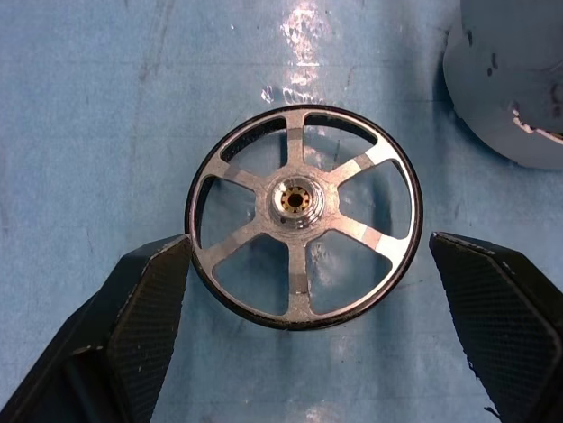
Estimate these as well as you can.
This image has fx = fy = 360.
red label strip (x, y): Not in frame
